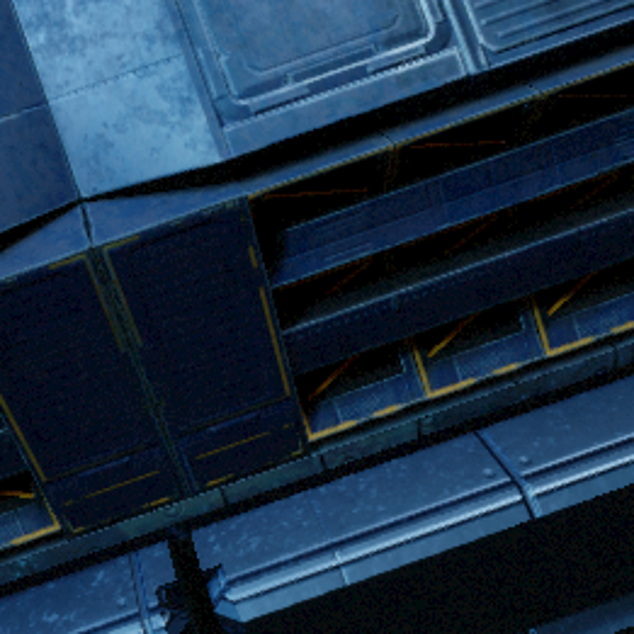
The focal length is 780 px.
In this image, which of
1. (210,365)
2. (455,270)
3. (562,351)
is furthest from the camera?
(562,351)

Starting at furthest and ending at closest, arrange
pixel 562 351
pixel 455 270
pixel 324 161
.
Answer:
pixel 562 351 → pixel 455 270 → pixel 324 161

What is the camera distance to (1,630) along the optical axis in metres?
2.83

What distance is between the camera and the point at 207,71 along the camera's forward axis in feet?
8.15

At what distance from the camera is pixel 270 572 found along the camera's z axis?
2902mm

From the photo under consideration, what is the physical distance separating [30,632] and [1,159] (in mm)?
1779

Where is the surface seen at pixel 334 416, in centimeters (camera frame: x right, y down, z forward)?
(4, 39, 309)

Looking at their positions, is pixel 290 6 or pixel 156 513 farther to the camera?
pixel 156 513

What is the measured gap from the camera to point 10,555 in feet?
9.57

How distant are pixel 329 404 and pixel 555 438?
0.90 meters

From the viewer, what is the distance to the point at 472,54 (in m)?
2.63

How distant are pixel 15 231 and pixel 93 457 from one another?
879 mm

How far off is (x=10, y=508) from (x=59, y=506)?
203 mm

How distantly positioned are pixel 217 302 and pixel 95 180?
0.60 m

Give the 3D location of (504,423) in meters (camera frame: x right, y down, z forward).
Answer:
(0.73, 0.44, 3.36)

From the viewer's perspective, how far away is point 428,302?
116 inches

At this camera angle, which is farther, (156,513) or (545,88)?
(156,513)

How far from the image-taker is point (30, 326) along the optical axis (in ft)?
7.94

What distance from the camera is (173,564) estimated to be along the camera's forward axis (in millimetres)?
3023

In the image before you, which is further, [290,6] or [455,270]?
[455,270]

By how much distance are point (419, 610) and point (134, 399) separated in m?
1.42

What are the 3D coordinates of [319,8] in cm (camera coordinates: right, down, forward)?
(-2, -99, 256)

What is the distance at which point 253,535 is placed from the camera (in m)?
3.05
